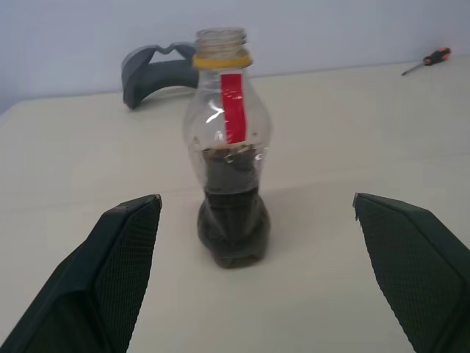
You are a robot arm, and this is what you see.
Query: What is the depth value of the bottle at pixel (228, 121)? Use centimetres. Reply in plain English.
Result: The camera is separated from the bottle at pixel (228, 121) by 14.9 centimetres.
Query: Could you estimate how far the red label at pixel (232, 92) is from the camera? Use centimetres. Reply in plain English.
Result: The z-distance from the camera to the red label at pixel (232, 92) is 14.5 centimetres.
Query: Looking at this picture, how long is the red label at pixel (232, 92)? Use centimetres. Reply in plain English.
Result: Judging from the image, the red label at pixel (232, 92) is about 3.4 centimetres long.
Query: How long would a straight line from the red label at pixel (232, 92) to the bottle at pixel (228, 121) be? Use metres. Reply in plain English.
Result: Going straight from the red label at pixel (232, 92) to the bottle at pixel (228, 121) covers 0.015 metres.
